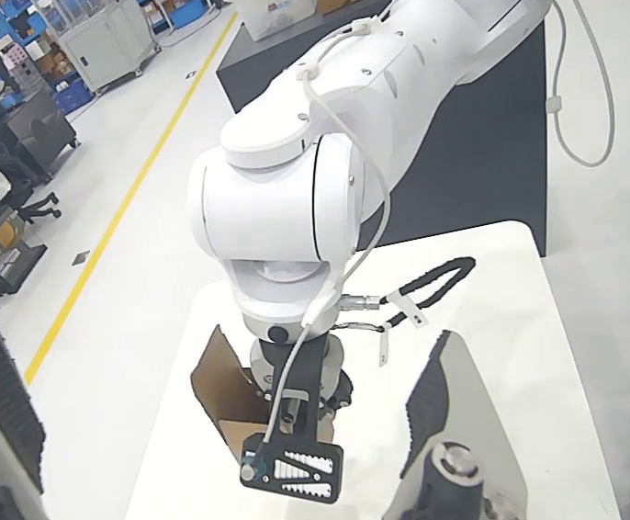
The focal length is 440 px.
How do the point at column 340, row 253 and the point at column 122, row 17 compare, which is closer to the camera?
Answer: point at column 340, row 253
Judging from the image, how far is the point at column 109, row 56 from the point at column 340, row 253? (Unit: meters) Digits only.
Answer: 6.53
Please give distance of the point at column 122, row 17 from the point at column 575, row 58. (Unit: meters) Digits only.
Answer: 5.49
